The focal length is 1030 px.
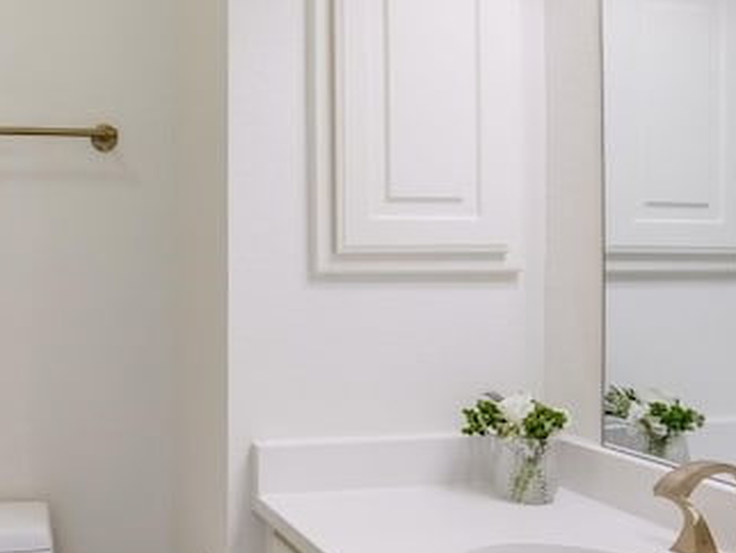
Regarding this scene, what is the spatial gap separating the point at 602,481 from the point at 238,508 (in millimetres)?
623

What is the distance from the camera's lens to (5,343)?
2253 mm

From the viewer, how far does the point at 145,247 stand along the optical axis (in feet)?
7.67

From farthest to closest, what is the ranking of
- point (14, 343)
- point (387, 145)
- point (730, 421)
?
point (14, 343) > point (387, 145) > point (730, 421)

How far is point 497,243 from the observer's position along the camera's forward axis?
195cm

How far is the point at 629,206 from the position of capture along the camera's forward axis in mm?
1784

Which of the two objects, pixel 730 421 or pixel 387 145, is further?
pixel 387 145

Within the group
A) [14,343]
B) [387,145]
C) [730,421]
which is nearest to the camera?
[730,421]

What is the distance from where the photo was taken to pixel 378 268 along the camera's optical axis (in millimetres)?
1867

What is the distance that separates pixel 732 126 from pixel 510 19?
1.75 feet

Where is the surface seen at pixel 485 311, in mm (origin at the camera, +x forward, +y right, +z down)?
(1962, 217, 65)

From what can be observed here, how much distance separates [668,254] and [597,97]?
32cm

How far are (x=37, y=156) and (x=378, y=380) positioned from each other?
96 cm

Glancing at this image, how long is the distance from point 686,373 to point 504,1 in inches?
29.8

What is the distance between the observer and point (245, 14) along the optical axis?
1.78 meters

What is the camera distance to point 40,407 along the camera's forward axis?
7.50 feet

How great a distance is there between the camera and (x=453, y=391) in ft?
6.36

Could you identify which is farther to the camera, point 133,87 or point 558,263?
point 133,87

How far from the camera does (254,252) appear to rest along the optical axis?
180 cm

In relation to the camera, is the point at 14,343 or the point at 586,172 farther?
the point at 14,343

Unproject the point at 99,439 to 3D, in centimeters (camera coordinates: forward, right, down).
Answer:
(234, -62, 37)

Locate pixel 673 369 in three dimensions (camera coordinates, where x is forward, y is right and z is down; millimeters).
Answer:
(1695, 479, 144)

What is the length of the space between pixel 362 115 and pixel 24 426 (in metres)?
1.08
